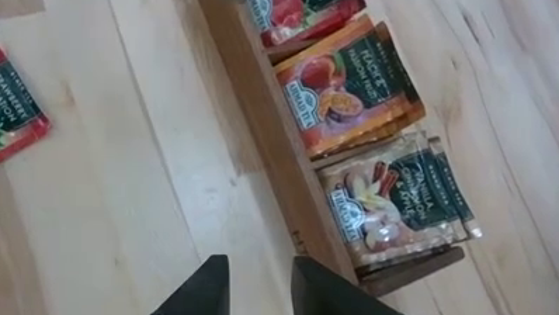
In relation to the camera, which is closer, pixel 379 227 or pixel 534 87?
pixel 379 227

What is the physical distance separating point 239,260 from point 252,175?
5.9cm

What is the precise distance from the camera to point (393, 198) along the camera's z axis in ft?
0.911

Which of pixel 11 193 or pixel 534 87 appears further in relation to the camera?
pixel 534 87

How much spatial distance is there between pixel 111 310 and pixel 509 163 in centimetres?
33.4

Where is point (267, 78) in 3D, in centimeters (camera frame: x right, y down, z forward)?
(-0.8, -4.8, 28.7)

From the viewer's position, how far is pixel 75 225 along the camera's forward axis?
0.260 m

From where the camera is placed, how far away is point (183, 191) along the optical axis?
0.293m

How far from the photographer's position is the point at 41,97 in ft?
0.905

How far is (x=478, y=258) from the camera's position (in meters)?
0.365

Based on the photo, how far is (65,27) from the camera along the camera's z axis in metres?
0.296

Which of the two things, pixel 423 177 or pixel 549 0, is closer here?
pixel 423 177

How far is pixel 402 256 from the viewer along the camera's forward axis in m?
0.276

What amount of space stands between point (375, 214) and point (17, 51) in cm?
24.6

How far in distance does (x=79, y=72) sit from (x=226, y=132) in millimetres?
106

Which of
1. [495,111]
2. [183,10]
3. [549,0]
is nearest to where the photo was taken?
[183,10]

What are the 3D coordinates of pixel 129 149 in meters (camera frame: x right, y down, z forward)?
(-0.097, -0.005, 0.288)

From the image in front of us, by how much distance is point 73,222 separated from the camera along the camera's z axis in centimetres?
26.1

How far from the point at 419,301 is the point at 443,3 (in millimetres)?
259

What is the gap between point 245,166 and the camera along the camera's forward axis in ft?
1.032

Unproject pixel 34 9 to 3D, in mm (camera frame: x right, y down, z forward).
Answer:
(-163, -99, 291)

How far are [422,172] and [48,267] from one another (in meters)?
0.225

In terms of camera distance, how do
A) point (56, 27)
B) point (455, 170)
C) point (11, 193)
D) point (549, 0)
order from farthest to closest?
point (549, 0) > point (455, 170) > point (56, 27) > point (11, 193)
